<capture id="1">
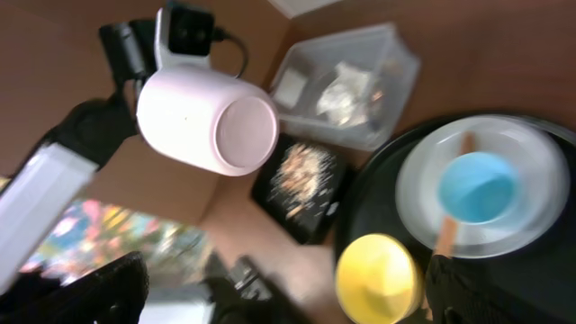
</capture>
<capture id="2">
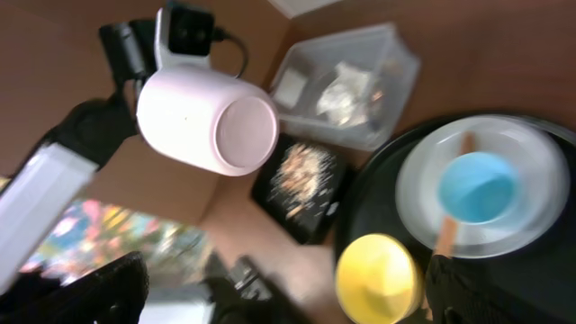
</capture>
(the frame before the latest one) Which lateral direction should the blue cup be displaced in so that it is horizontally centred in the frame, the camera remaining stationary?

left

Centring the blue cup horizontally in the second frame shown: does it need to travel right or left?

left

